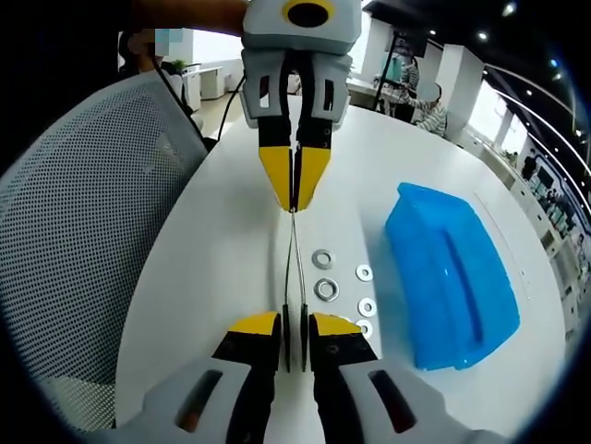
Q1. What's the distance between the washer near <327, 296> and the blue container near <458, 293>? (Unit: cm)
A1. My estimate is 15.0 cm.

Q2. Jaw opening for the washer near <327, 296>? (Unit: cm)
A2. 2.0 cm or so.

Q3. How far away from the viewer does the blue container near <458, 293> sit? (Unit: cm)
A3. 14.5 cm.

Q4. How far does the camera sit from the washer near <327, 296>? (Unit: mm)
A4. I'd estimate 140 mm.

